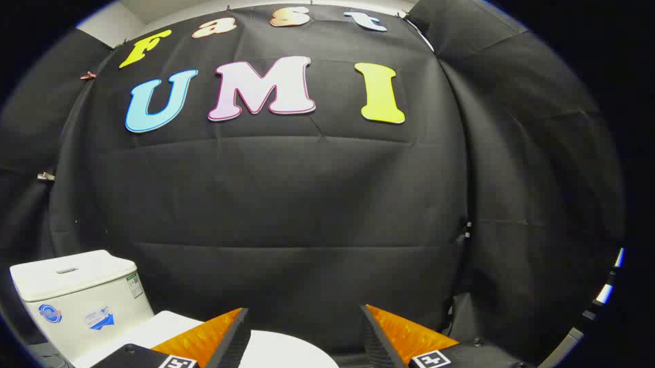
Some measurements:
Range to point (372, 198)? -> Roughly 69.2 cm.
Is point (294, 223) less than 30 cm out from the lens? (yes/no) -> no
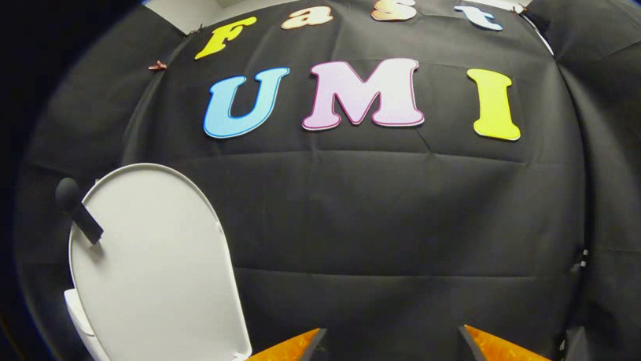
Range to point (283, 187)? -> Roughly 74.7 cm.
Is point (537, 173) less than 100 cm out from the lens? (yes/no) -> yes
